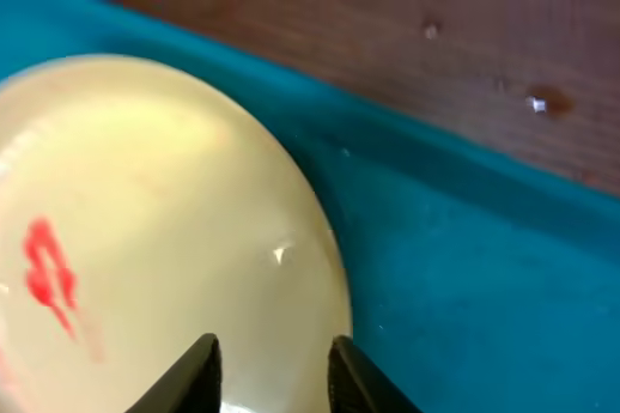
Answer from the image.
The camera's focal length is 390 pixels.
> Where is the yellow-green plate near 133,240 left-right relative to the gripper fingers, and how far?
Left by 5.5 centimeters
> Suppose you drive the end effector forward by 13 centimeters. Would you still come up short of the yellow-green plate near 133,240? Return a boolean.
False
